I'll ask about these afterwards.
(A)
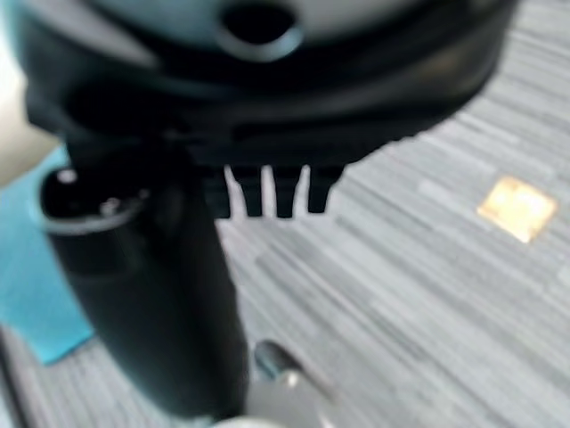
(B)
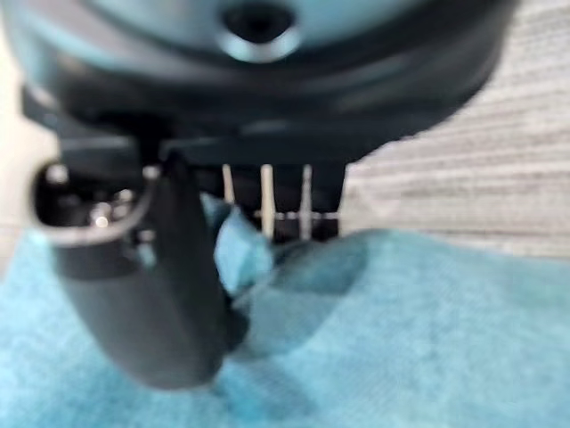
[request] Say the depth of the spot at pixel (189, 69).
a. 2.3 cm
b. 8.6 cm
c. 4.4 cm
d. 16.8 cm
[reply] c. 4.4 cm
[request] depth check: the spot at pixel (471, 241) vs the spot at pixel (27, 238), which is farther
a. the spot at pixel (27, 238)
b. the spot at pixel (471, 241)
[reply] b. the spot at pixel (471, 241)
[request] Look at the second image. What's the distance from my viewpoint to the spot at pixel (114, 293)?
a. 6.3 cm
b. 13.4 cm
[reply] a. 6.3 cm
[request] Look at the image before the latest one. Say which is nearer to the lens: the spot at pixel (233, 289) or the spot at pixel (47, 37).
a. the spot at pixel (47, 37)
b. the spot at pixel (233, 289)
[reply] a. the spot at pixel (47, 37)
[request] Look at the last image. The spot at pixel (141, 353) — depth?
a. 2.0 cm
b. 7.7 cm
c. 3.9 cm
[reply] b. 7.7 cm
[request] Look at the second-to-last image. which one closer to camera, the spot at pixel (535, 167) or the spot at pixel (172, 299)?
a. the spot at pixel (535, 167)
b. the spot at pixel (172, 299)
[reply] b. the spot at pixel (172, 299)
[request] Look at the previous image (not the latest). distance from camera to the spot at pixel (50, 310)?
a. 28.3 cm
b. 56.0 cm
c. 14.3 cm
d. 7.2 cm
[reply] b. 56.0 cm
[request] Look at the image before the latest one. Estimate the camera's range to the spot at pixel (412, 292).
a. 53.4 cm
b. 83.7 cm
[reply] a. 53.4 cm
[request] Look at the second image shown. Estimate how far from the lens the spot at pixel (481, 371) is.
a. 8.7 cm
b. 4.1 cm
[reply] a. 8.7 cm
